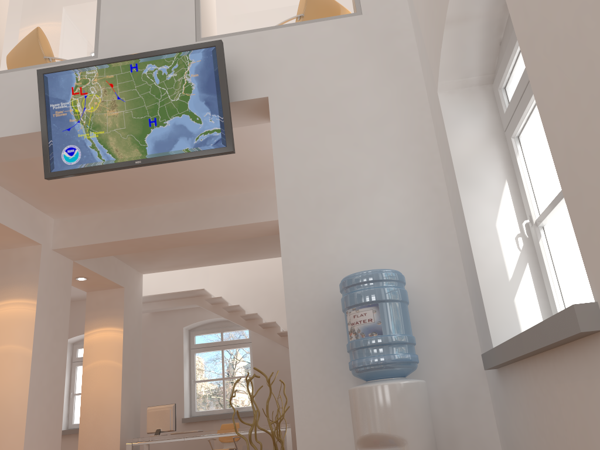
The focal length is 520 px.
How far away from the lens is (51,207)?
6.16 metres

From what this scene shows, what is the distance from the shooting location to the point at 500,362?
7.77 ft

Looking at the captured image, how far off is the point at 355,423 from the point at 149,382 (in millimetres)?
7836

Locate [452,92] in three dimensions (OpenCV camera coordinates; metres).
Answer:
(0.96, -0.83, 3.27)

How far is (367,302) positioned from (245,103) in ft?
6.14

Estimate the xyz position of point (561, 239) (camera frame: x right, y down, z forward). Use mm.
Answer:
(1444, 83, 2874)

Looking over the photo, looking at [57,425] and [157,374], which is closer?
[57,425]

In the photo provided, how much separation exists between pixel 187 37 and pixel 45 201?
121 inches

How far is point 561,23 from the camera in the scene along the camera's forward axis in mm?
1486

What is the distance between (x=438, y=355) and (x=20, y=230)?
4849 millimetres

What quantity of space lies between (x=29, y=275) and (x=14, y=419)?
1572mm

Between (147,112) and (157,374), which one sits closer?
(147,112)

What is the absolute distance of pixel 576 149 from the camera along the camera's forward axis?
150 centimetres

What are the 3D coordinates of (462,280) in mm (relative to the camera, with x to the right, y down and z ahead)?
(988, 341, 3168)

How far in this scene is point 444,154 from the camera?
3.32 meters

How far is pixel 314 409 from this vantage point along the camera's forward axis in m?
3.02

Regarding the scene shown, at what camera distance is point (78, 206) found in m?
6.21

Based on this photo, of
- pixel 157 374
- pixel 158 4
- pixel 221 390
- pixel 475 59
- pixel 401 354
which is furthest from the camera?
pixel 221 390

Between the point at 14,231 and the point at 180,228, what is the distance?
1.78 metres

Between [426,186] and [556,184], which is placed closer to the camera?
[556,184]

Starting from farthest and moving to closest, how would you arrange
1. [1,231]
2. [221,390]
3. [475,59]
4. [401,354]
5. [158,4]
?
[221,390] → [1,231] → [158,4] → [475,59] → [401,354]

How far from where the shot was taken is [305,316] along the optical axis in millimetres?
3214

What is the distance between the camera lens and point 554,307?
2.68 m
